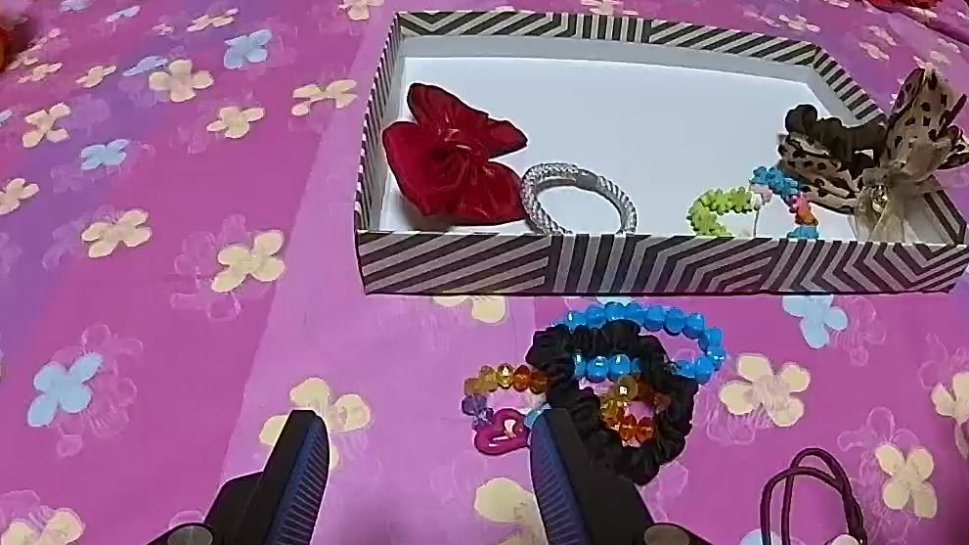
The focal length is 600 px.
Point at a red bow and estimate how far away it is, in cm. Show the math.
Position in the image: (452, 157)
Opposite edges: (384, 128), (521, 197)
Apparent size = √((521 − 384)² + (197 − 128)²) = 153 px
True size ≈ 7.5 cm
Distance from the camera = focal length × true size ÷ apparent size = 600 × 7.5 ÷ 153 = 29.4 cm
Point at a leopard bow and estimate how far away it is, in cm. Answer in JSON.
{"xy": [872, 152], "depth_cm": 28.8}
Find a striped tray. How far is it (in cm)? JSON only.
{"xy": [657, 269], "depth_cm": 24.1}
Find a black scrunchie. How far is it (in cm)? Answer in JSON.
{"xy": [613, 398], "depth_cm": 20.9}
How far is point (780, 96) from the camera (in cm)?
37.9
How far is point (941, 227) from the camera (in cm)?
25.4
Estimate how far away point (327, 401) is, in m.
0.225
